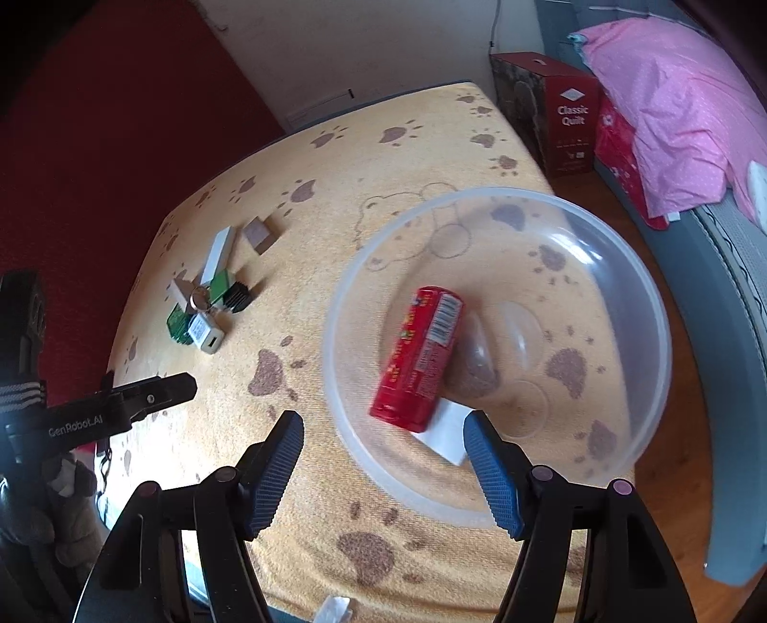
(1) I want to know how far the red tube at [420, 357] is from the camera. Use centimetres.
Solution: Around 17.1 cm
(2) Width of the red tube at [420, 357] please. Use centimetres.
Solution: Around 3.3 cm
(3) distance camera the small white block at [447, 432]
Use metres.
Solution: Around 0.154 m
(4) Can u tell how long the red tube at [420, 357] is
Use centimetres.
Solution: Around 8.9 cm
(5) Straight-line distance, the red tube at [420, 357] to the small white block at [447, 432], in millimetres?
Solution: Around 46 mm
